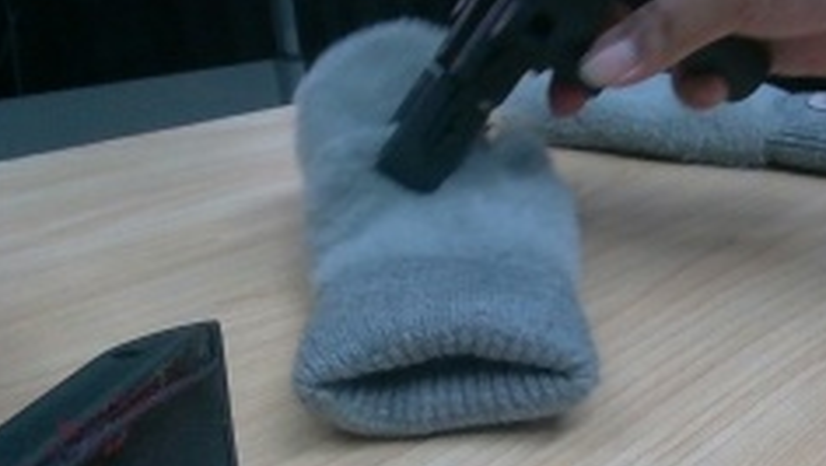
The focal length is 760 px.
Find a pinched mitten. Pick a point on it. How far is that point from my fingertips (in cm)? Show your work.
Where the fingertips would meet: at (593, 380), depth ≈ 11.4 cm
Pinched mitten: at (449, 345), depth ≈ 20.2 cm
Forward = object depth - fingertip depth = 20.2 - 11.4 = 8.8 cm
Right of the fingertips ≈ -3.1 cm
Down from the fingertips ≈ -0.3 cm
Straight-line distance = sqrt(forward^2 + right^2 + down^2) = sqrt(8.8^2 + (-3.1)^2 + (-0.3)^2) = 9.3 cm
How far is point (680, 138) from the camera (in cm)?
41.4
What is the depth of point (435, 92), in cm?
26.5
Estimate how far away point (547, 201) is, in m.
0.283
